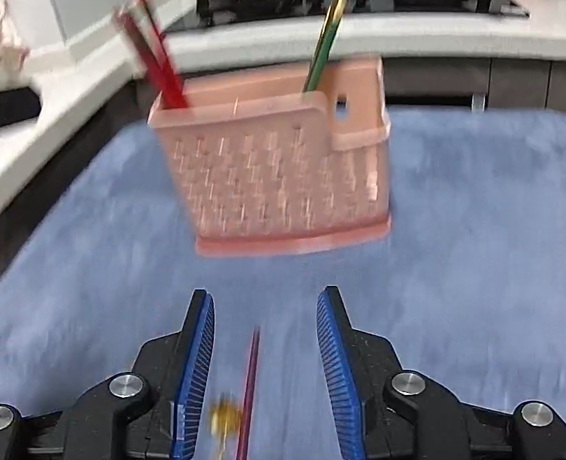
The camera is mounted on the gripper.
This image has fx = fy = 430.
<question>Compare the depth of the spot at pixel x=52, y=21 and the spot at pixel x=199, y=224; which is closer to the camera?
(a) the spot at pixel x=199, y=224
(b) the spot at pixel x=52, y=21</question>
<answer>(a)</answer>
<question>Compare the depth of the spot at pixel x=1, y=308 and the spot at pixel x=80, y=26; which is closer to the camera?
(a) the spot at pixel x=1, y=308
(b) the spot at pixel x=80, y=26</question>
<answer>(a)</answer>
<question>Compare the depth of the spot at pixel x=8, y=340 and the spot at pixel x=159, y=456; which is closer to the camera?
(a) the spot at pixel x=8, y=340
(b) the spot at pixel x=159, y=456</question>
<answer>(b)</answer>
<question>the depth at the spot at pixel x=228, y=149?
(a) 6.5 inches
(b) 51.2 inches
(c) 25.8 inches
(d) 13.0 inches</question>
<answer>(d)</answer>
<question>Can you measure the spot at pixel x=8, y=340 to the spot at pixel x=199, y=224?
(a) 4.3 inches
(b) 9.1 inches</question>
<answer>(b)</answer>
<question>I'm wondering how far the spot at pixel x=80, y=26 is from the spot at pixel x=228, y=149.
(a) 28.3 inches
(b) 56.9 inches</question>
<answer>(a)</answer>
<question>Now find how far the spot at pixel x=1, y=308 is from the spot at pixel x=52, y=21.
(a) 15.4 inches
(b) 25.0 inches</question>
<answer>(b)</answer>
